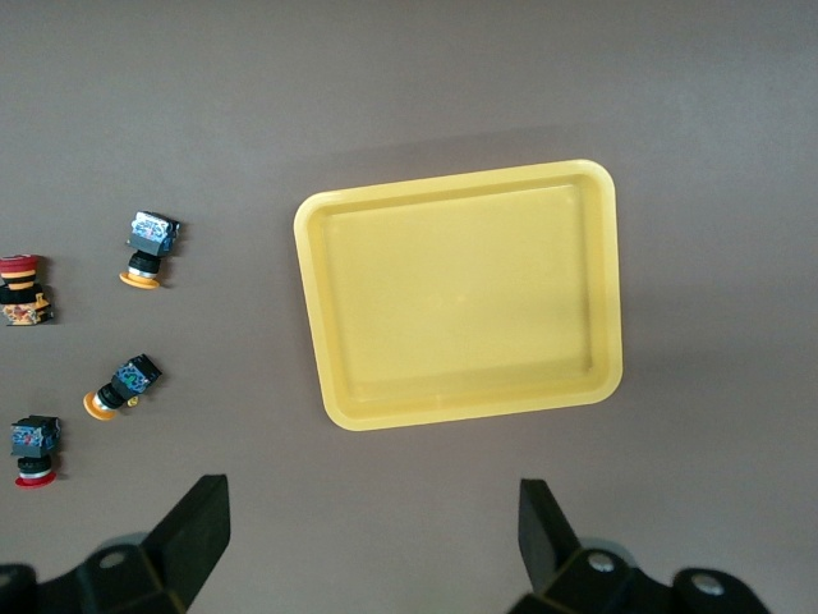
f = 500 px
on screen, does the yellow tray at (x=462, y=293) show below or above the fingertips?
Above.
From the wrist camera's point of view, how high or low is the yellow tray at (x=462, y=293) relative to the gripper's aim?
1.2 inches up.
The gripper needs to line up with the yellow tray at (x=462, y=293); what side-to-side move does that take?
2.8 inches to the right.
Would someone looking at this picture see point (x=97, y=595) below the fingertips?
Yes.
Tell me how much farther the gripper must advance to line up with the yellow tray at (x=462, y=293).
~15.6 inches.
